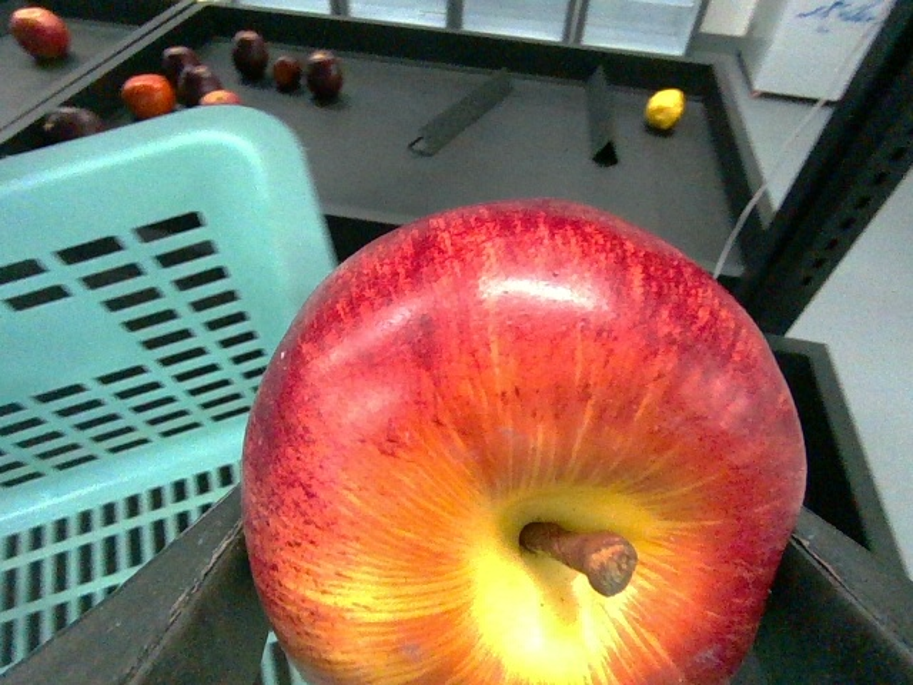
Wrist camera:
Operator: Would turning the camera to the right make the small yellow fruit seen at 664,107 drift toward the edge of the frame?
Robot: no
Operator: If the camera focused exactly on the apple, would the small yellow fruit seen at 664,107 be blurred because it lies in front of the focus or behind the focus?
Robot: behind the focus
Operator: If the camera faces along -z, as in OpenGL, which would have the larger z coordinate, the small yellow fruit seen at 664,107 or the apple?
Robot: the apple
